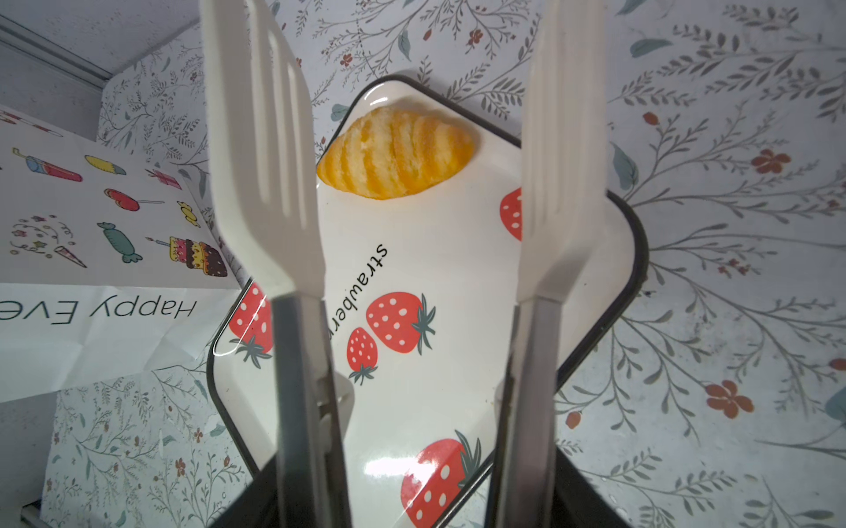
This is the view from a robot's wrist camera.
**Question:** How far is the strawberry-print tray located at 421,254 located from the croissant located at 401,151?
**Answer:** Roughly 7.7 cm

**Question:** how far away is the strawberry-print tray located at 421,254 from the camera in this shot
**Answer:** Roughly 24.5 cm

